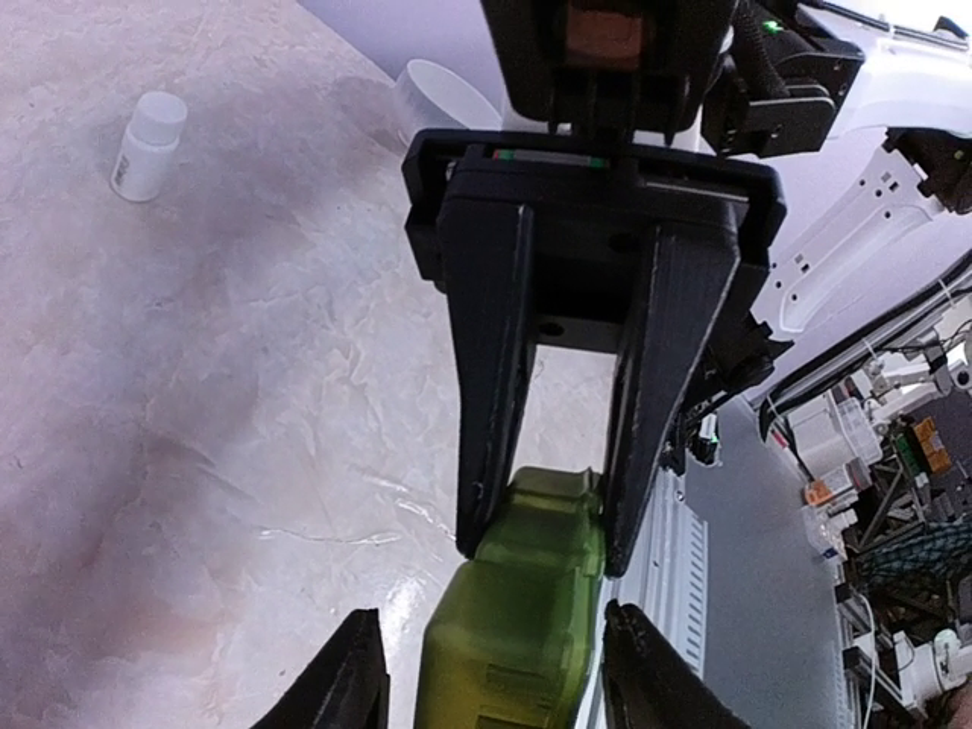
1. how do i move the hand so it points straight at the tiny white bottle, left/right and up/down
17.6 centimeters to the left, 9.4 centimeters up.
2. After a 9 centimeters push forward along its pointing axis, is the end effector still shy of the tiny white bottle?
Yes.
